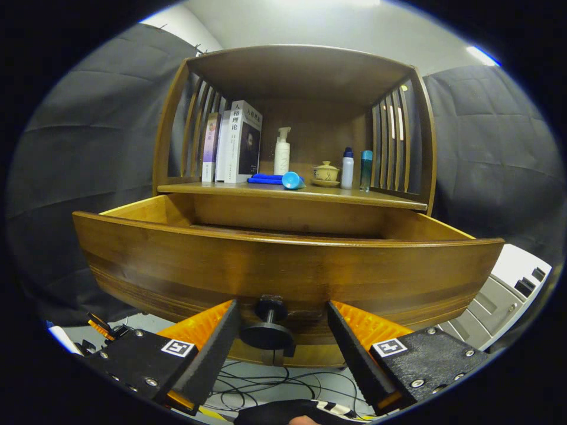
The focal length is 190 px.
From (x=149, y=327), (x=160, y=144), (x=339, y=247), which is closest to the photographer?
(x=339, y=247)

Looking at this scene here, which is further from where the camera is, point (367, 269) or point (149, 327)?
point (149, 327)

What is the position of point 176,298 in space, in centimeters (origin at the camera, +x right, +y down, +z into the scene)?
(-10.1, 9.2, 14.4)

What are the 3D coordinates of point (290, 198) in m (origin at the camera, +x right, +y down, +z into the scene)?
(0.012, -0.027, 0.310)

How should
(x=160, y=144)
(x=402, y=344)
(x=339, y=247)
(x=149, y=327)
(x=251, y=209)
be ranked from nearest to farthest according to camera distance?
1. (x=402, y=344)
2. (x=339, y=247)
3. (x=160, y=144)
4. (x=251, y=209)
5. (x=149, y=327)

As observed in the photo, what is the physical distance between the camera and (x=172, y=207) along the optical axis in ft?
1.176

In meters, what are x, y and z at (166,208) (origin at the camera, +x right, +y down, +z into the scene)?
(-0.233, -0.012, 0.336)

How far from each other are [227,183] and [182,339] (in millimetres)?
418

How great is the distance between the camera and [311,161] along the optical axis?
62.9 cm

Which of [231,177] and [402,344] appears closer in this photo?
[402,344]

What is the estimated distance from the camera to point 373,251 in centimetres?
12.3

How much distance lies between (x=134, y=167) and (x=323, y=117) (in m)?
0.863

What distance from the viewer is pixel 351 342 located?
3.02 inches

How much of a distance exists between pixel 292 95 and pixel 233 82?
0.712 feet

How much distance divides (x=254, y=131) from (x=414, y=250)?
0.562 m

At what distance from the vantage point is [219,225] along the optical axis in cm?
45.8

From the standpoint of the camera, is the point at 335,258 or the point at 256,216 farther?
the point at 256,216

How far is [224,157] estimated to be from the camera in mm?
486

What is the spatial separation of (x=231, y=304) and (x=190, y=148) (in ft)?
1.544

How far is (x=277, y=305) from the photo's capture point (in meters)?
0.129

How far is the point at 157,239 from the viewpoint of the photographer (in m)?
0.131

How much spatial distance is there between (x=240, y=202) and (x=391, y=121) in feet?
1.638

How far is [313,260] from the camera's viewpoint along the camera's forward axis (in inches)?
4.98
